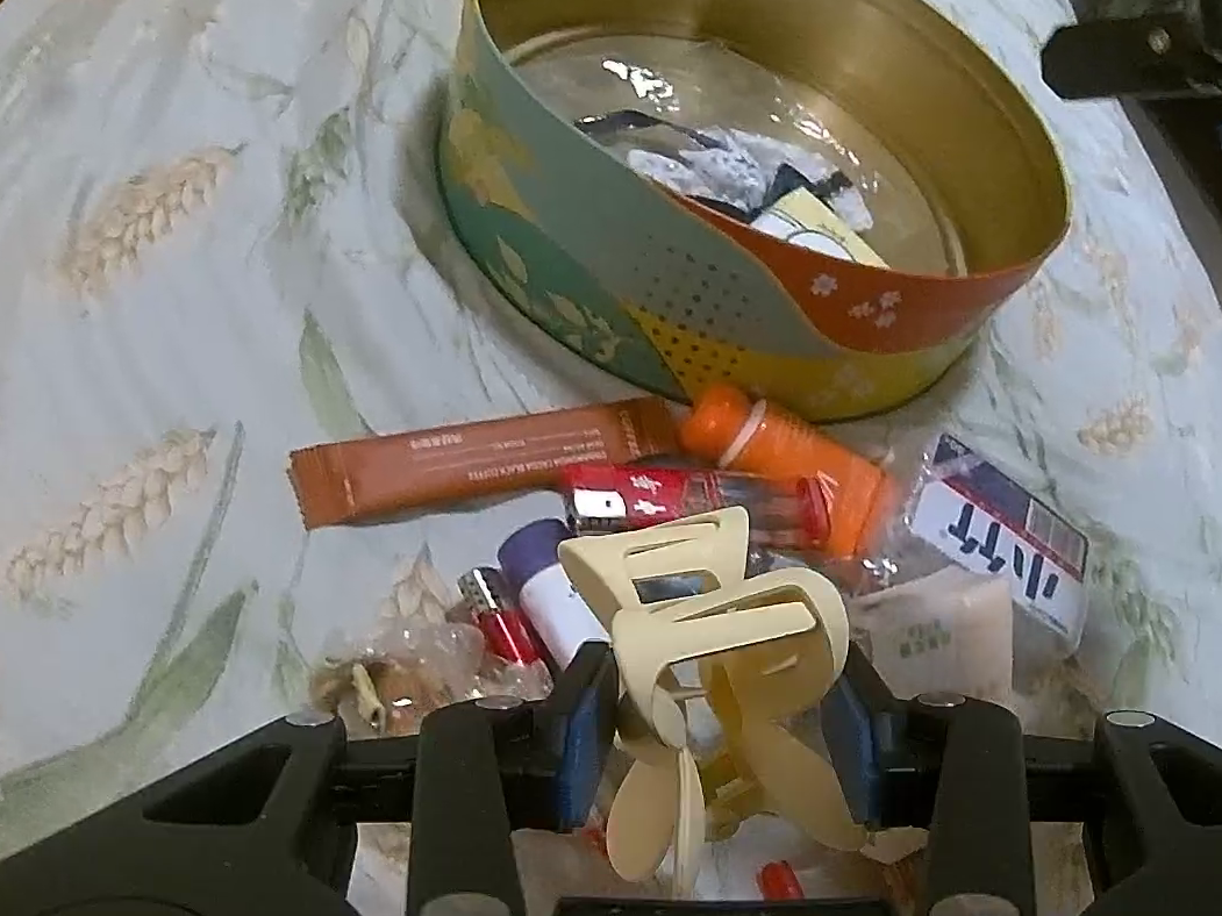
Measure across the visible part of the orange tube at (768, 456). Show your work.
Real size ≈ 7.3 cm
Opposite edges: (693, 409), (871, 521)
Size in pixels = √((871 - 693)² + (521 - 409)²) = 210 px
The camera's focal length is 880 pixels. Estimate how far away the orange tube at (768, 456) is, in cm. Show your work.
Depth = focal length × real size / size in pixels = 880 × 7.3 / 210 = 30.6 cm
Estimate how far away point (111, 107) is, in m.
0.27
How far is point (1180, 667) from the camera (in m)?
0.34
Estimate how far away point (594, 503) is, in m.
0.25
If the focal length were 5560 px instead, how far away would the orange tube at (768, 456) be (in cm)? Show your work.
Depth = focal length × real size / size in pixels = 5560 × 7.3 / 210 = 193.3 cm
